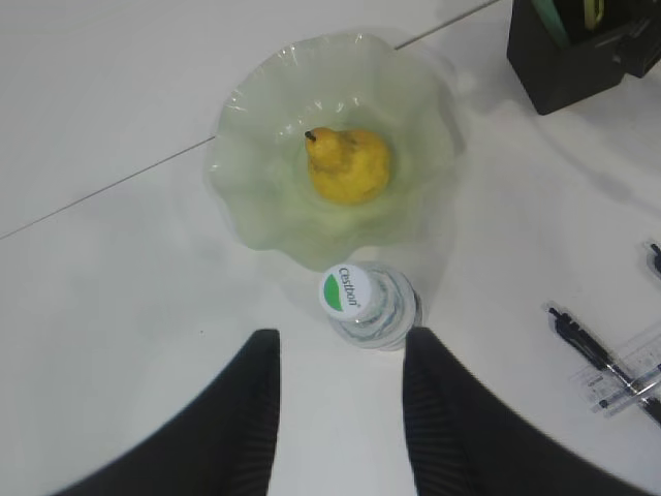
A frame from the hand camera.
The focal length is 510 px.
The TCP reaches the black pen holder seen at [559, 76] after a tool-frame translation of 17.0 cm to the right, 4.2 cm up and 30.7 cm forward.
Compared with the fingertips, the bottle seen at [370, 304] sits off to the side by 1.8 cm to the right.
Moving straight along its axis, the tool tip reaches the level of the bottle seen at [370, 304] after 14.1 cm.
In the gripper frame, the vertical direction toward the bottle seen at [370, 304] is down.
